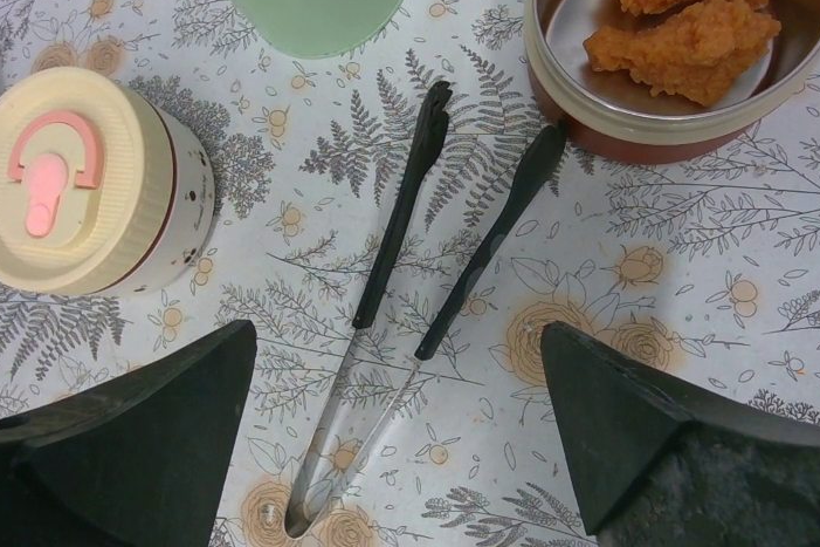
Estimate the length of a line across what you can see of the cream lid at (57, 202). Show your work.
True size ≈ 11.0 cm
Endpoints: (15, 287), (116, 85)
Size in the image = √((116 − 15)² + (287 − 85)²) = 226 px
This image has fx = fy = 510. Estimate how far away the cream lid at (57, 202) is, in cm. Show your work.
Distance from the camera = focal length × true size ÷ size in the image = 510 × 11.0 ÷ 226 = 24.8 cm
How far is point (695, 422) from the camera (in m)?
0.076
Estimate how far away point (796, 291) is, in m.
0.220
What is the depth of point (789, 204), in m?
0.224
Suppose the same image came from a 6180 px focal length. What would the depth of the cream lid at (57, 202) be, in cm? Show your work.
Distance from the camera = focal length × true size ÷ size in the image = 6180 × 11.0 ÷ 226 = 300.8 cm
